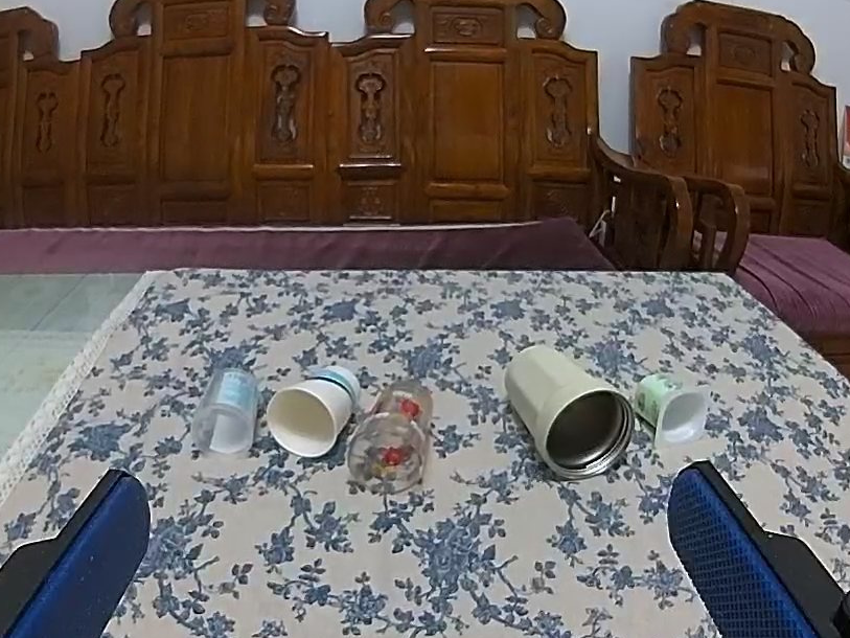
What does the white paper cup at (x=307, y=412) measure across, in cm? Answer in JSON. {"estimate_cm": 6.7}
